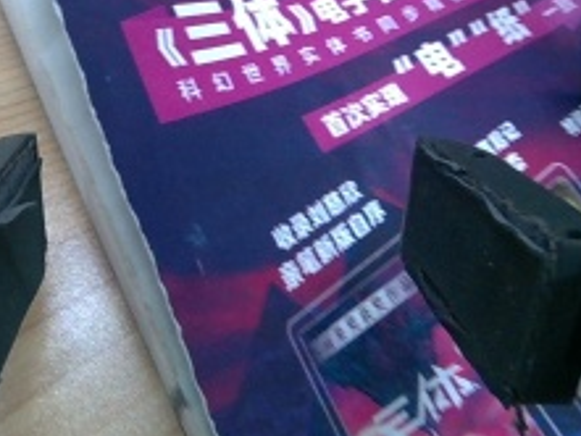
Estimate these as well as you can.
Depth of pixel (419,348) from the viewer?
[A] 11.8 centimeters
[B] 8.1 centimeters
A
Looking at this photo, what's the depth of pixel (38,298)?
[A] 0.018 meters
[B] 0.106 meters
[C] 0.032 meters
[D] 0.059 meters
B
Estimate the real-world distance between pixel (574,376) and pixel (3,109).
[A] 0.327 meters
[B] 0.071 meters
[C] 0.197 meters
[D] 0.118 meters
D
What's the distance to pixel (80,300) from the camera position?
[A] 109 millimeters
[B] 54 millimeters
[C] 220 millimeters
A
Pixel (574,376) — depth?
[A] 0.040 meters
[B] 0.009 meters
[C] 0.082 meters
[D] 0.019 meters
C
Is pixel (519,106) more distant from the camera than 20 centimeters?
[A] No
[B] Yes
A
